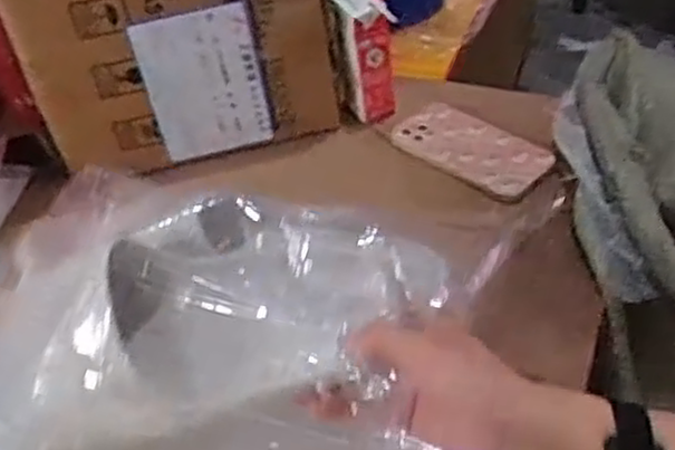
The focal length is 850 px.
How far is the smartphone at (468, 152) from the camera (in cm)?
87.8
